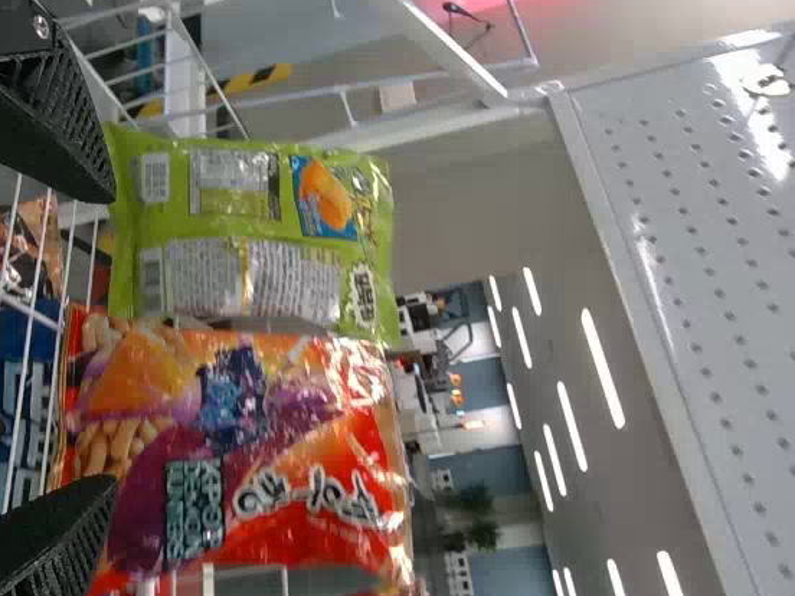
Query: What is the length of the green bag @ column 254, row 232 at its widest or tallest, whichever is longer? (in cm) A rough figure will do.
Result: Tip to tip, the green bag @ column 254, row 232 measures about 21 cm.
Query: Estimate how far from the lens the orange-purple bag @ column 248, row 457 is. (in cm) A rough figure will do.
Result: Relative to the camera, the orange-purple bag @ column 248, row 457 sits at a depth of 32 cm.
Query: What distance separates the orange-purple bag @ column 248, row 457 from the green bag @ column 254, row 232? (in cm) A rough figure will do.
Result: The actual distance between the orange-purple bag @ column 248, row 457 and the green bag @ column 254, row 232 is close to 16 cm.
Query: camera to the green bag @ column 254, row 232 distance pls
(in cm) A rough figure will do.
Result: Along the camera's viewing axis, the green bag @ column 254, row 232 is 40 cm out.
